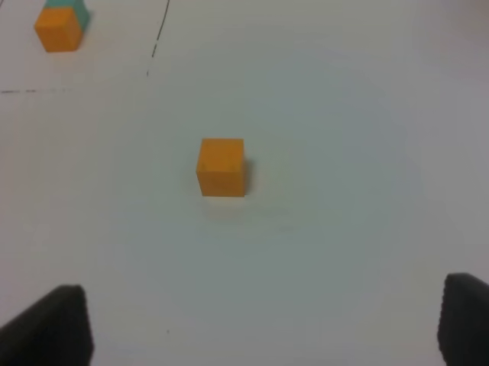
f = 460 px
How far are the gripper fingertips from the orange block at (221, 168)?
a: 294 millimetres
b: 76 millimetres
c: 149 millimetres
d: 579 millimetres
=> a
